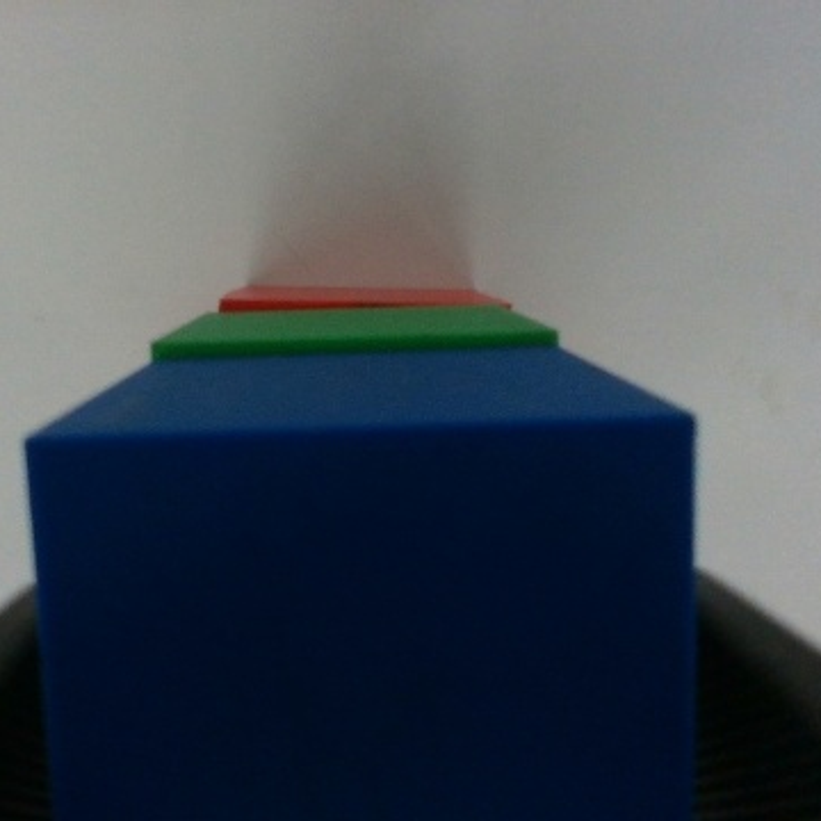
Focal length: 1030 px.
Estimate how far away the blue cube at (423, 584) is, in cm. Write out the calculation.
True size ≈ 5.8 cm
Edge pixels: (39, 584), (692, 584)
Size in pixels = 692 - 39 = 653 px
Distance = focal length · true size / size in pixels = 1030 · 5.8 / 653 = 9.1 cm
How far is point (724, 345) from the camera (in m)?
0.216
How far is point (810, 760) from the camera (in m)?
0.081
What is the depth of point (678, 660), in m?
0.092
